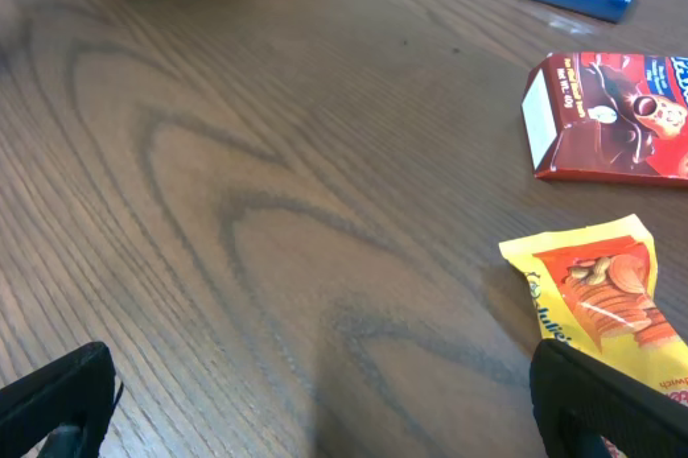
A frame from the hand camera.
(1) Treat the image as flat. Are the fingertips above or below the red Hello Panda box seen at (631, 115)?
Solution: below
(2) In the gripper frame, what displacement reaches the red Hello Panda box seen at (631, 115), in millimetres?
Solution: 158 mm to the right, 30 mm up, 144 mm forward
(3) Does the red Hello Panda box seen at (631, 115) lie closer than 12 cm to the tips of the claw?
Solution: no
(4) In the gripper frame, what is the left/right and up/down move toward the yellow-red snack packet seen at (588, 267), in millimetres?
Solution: 119 mm to the right, 25 mm down
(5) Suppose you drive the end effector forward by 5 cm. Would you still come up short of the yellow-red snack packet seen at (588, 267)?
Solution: yes
